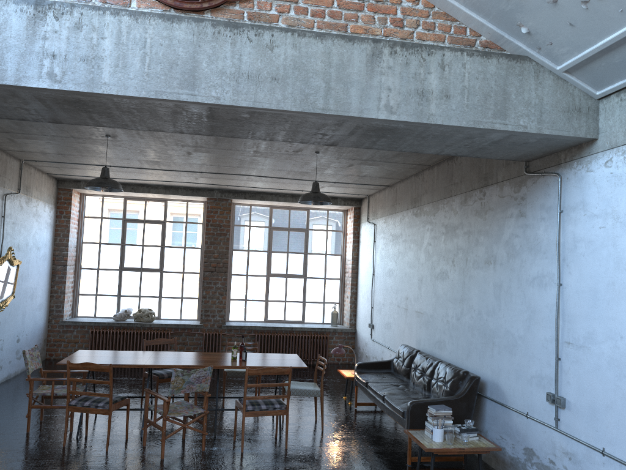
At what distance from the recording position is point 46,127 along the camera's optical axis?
23.6 ft

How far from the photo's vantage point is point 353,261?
42.3 feet

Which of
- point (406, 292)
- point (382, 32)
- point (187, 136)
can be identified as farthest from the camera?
point (406, 292)

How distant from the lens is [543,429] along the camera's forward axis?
531cm

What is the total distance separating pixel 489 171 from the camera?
21.9 feet

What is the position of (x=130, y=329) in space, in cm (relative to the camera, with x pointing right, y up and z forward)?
(-399, -207, 1186)

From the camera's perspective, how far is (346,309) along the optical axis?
13180 mm

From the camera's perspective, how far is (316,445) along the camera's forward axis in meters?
6.74

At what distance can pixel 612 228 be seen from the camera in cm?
450

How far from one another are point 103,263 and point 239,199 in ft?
11.6

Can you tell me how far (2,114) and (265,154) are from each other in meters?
4.05

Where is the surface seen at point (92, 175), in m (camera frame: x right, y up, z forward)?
(-4.56, 1.22, 11.19)

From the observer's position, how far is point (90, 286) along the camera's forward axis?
12611mm

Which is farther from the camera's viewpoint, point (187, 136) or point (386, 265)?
point (386, 265)

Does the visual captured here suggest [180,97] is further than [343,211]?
No

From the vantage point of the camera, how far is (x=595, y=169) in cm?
476

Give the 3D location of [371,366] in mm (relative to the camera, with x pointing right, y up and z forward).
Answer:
(933, -2105, 8660)

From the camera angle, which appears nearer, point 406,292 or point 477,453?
point 477,453

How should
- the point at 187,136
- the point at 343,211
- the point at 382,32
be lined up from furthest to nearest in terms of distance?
the point at 343,211 > the point at 187,136 > the point at 382,32

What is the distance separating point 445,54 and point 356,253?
28.1ft

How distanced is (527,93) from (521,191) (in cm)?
154

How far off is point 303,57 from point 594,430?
13.0 ft

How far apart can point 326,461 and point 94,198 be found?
9.08m
